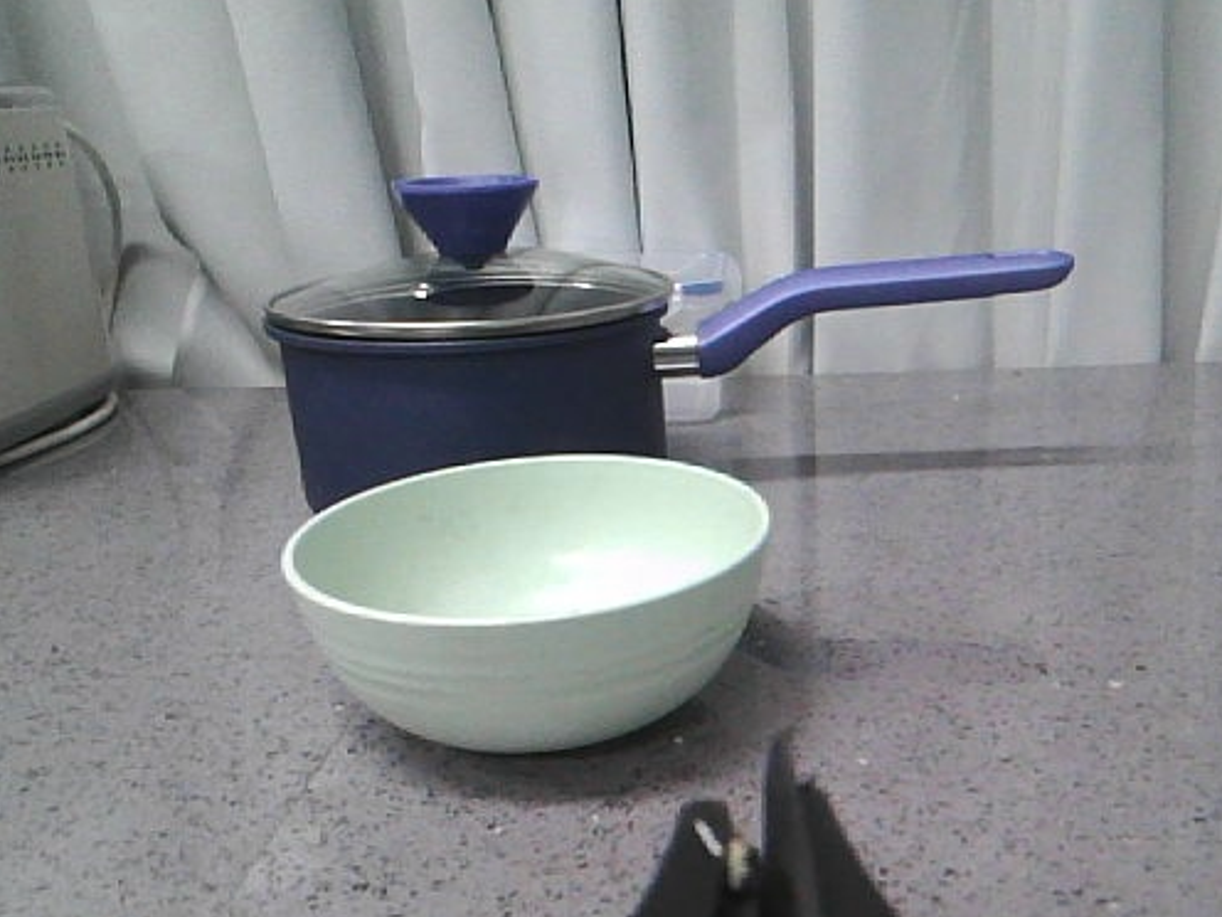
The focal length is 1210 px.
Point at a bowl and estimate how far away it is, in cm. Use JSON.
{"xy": [476, 585], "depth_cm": 39.4}
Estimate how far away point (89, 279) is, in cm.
67.8
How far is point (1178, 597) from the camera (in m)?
0.42
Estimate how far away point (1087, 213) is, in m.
0.71
